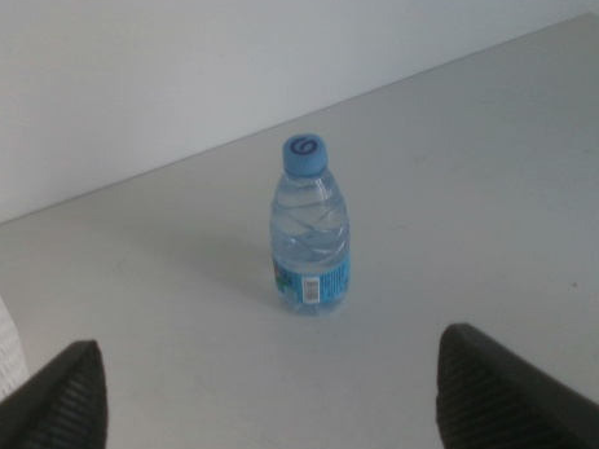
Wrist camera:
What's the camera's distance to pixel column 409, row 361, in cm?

48.2 cm

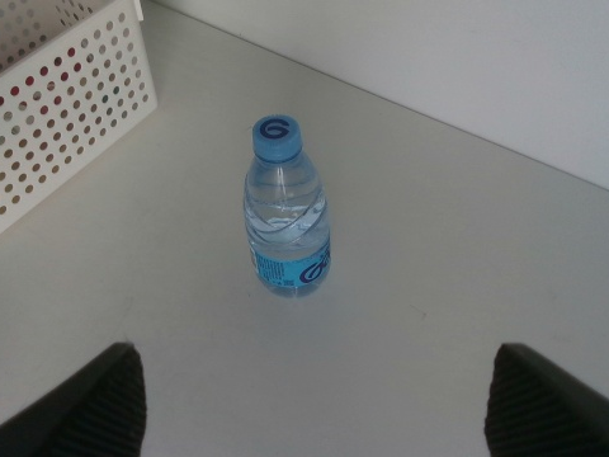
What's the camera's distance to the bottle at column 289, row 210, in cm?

40.7 cm

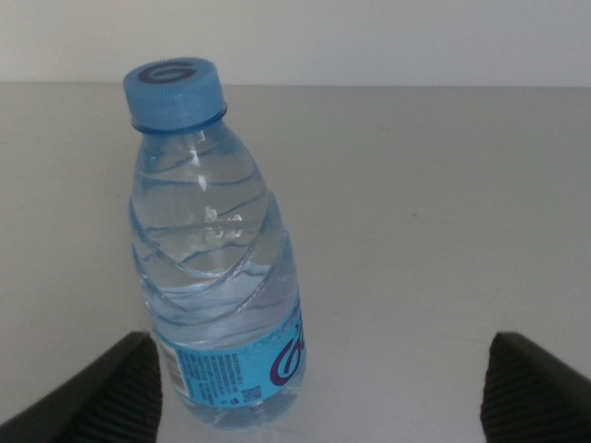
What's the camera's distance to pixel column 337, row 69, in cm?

57.6 cm

